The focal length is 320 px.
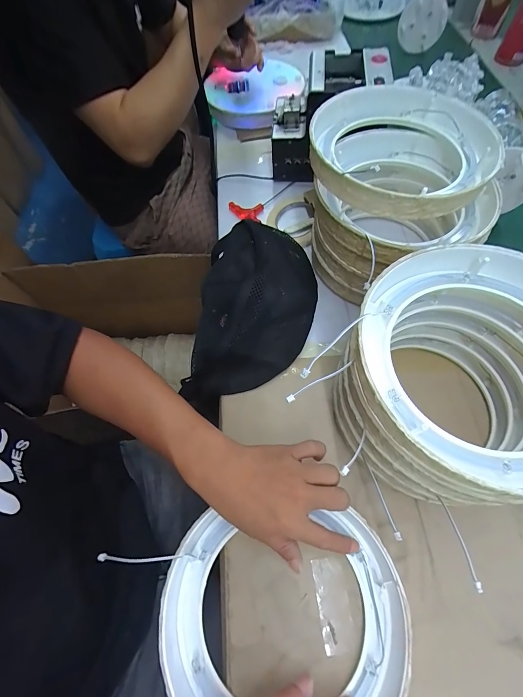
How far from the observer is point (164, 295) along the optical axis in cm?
80.9

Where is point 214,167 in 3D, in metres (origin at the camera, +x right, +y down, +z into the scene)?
(-0.087, -0.333, 0.597)

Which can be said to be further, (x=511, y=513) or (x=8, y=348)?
(x=511, y=513)

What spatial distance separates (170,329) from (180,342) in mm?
74

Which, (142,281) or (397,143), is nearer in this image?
(397,143)

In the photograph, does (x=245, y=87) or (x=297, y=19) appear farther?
(x=297, y=19)

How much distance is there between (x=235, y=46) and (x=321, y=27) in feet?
1.202

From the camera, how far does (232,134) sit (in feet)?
2.206

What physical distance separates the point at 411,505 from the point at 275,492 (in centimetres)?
16.4

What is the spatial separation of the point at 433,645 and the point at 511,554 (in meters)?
0.119

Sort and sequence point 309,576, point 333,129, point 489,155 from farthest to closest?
point 333,129 > point 489,155 > point 309,576

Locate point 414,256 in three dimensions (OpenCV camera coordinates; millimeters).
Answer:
(143, -86, 302)

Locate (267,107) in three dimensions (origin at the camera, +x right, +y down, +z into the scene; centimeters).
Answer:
(1.2, -48.5, 65.3)

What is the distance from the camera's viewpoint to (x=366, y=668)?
28.3 cm

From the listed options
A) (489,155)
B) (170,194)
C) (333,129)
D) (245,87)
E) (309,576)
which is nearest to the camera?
(309,576)

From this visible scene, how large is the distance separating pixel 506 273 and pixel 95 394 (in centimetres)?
41.2

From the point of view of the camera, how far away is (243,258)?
46.7cm

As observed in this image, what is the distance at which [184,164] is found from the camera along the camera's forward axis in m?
0.788

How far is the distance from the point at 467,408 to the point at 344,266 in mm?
243

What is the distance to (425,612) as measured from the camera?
0.310 meters

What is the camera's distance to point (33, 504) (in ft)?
0.867

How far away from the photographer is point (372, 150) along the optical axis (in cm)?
43.9

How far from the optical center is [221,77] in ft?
2.302
